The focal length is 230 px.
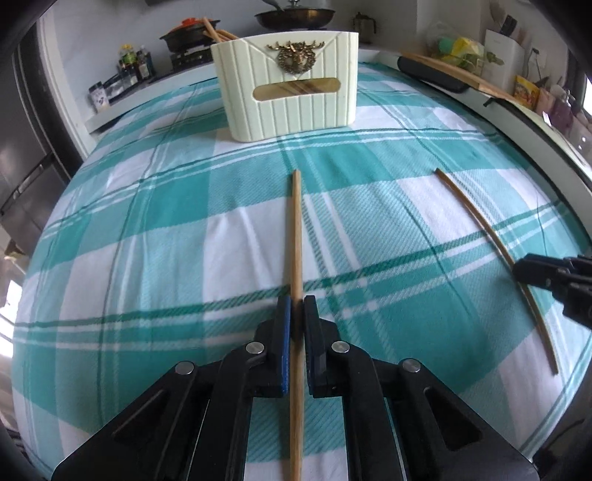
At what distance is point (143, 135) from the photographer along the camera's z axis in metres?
0.322

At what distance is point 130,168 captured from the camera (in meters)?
0.251

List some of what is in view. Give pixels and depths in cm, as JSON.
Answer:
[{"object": "cream holder", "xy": [289, 85], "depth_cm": 19.9}, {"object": "checked desk", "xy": [148, 229], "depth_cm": 17.4}]

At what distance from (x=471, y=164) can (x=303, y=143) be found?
0.680 feet

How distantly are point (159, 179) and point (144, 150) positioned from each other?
4.85 inches

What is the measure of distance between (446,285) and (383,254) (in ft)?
0.162

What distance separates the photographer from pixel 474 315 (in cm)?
11.0

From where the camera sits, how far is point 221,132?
270 millimetres

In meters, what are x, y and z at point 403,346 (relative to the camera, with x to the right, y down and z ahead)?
(0.060, 0.056, 0.107)

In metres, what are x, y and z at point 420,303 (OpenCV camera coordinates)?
(0.077, 0.036, 0.121)

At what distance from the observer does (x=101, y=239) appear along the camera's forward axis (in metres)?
0.175

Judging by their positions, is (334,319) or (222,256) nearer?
(334,319)

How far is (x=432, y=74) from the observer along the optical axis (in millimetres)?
362

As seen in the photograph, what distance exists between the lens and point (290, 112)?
0.225 metres

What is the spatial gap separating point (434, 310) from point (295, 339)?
0.283 feet

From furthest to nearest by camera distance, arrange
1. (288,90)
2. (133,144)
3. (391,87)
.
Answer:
(391,87)
(133,144)
(288,90)

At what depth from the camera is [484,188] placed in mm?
179

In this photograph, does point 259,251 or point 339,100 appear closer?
point 259,251
